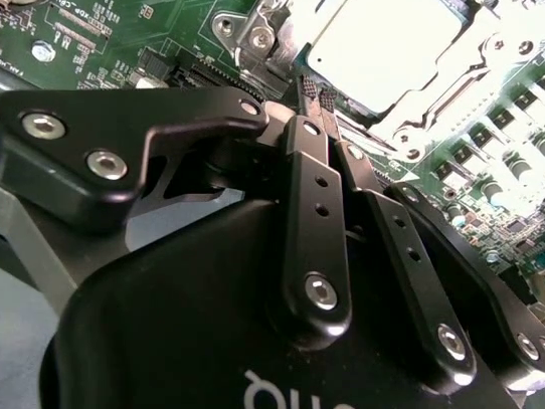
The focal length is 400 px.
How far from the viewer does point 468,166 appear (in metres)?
0.168

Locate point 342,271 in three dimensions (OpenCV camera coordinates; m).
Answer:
(0.014, 0.013, 0.078)

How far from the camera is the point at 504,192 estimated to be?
0.581 feet

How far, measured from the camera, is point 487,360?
0.092 metres

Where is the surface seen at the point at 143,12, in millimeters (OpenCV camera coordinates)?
(-45, -68, 138)

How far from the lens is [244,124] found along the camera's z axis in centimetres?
11.0

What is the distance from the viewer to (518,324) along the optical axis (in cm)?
9.5

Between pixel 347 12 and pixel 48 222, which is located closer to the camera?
pixel 48 222

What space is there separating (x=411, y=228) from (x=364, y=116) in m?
0.067

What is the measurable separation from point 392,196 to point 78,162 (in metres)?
0.093

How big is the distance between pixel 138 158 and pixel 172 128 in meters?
0.016

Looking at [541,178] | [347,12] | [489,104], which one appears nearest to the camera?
[347,12]

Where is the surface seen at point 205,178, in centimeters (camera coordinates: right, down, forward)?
(-2.0, -0.8, 11.8)

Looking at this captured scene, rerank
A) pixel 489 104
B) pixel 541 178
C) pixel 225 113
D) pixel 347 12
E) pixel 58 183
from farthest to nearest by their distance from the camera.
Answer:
pixel 541 178 → pixel 489 104 → pixel 347 12 → pixel 225 113 → pixel 58 183

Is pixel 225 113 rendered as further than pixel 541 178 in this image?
No

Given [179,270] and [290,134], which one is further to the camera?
[290,134]

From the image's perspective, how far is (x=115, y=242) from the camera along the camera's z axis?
0.076m

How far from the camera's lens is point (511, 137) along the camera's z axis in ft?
0.522

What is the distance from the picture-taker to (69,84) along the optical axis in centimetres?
15.6

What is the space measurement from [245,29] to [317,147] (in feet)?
0.176

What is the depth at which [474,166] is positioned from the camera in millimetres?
168

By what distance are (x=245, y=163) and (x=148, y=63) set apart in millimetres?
51
